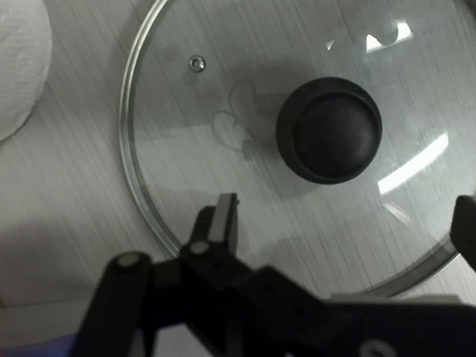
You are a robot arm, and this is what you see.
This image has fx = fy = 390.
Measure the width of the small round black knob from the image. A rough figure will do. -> 6 cm
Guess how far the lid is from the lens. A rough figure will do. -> Somewhere near 20 cm.
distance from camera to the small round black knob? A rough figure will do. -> Its depth is about 20 cm.
